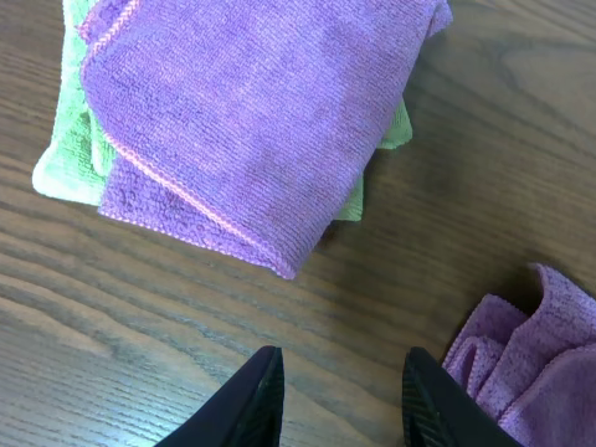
Taking 40 cm as the threshold, is the spot at pixel [345, 212] beyond it from the camera?
A) Yes
B) No

B

Quick one: depth of the spot at pixel [299, 121]?
A) 9.8 cm
B) 17.2 cm

B

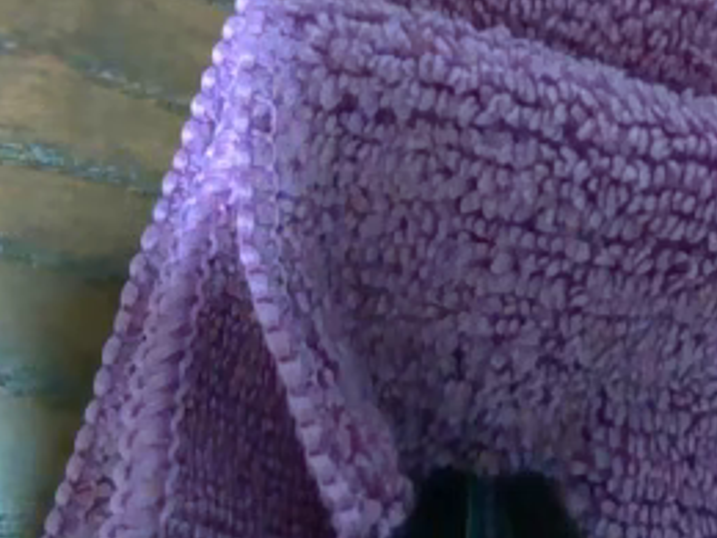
Taking 6 cm as the threshold, is the spot at pixel [665, 177] beyond it from the camera?
A) No
B) Yes

B

Quick one: depth of the spot at pixel [139, 285]?
A) 18.7 cm
B) 2.3 cm
C) 9.3 cm
D) 4.7 cm

C

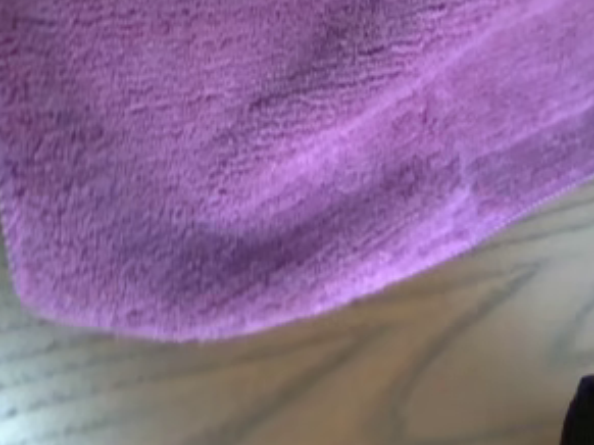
Taking 36 cm as the threshold, is the spot at pixel [131, 309] beyond it from the camera?
A) No
B) Yes

A

Quick one: depth of the spot at pixel [313, 31]?
A) 9.0 cm
B) 18.6 cm
C) 4.4 cm

B

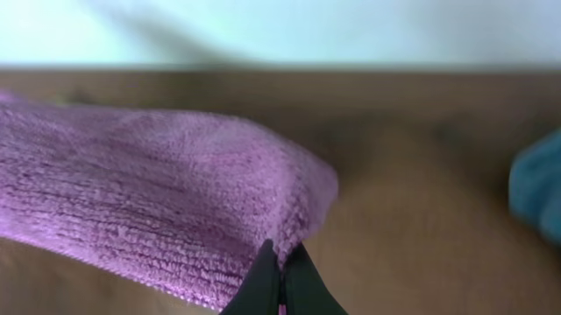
Taking 48 cm as the threshold, is the spot at pixel [511, 57] beyond it from the camera?
A) No
B) Yes

A

Quick one: depth of the spot at pixel [483, 122]?
A) 31.6 cm
B) 15.4 cm

A

